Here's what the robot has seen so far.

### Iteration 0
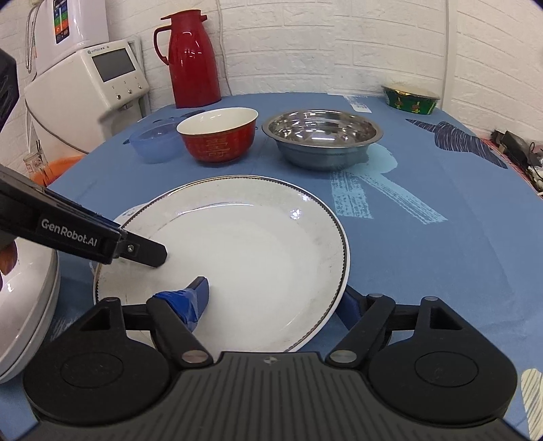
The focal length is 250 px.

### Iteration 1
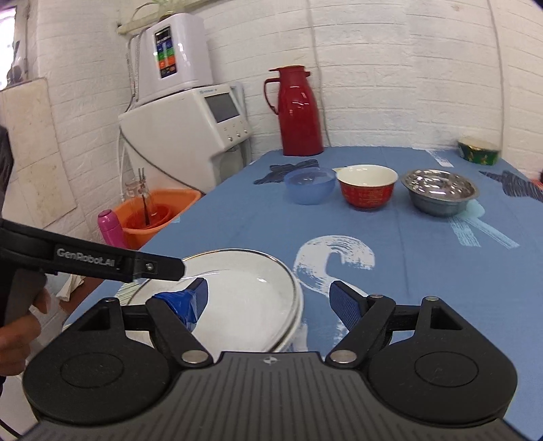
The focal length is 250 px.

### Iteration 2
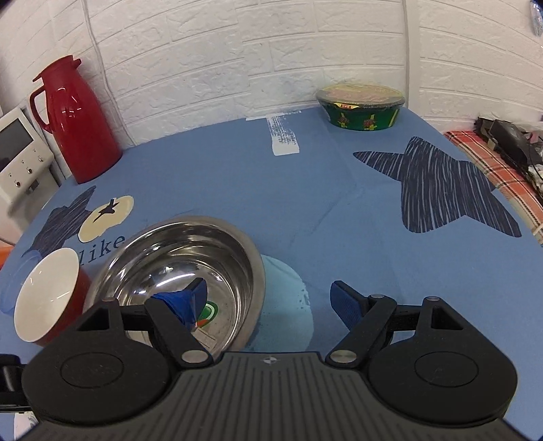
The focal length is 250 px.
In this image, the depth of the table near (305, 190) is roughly 28.8 centimetres.
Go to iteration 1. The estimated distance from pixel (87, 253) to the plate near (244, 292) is 18.2 centimetres.
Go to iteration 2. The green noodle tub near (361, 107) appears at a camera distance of 34.7 centimetres.
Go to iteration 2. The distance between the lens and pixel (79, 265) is 17.5 centimetres.
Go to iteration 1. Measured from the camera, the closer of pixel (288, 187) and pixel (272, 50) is pixel (288, 187).
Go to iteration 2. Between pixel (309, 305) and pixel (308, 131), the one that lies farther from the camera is pixel (308, 131).
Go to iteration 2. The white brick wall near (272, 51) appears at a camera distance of 42.6 centimetres.
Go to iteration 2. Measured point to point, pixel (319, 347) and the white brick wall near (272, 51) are 50.6 centimetres apart.
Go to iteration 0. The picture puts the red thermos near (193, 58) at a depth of 55.8 centimetres.
